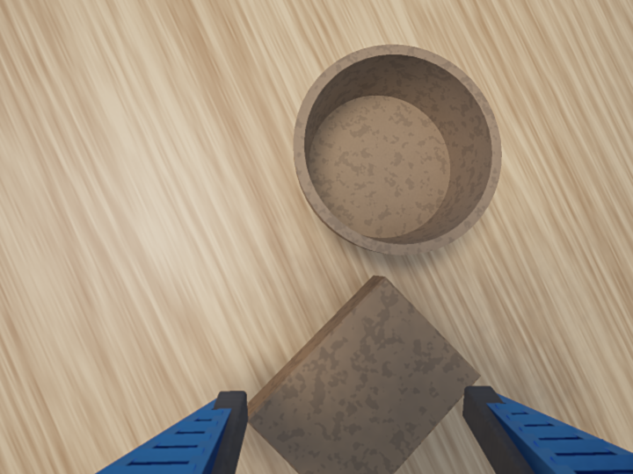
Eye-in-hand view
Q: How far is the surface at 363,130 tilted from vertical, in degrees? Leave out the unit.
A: 90
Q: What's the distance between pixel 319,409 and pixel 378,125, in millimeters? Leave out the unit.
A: 98
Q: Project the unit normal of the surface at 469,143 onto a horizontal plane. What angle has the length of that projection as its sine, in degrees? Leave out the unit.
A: 80
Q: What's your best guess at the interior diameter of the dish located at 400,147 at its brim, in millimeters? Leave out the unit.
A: 59
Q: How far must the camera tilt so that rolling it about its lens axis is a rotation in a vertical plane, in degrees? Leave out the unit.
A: 82
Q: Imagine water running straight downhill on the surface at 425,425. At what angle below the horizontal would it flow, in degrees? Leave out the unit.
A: 0
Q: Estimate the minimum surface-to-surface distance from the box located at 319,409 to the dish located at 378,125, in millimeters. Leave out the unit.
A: 8
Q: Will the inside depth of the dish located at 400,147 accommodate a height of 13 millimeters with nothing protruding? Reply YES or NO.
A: YES
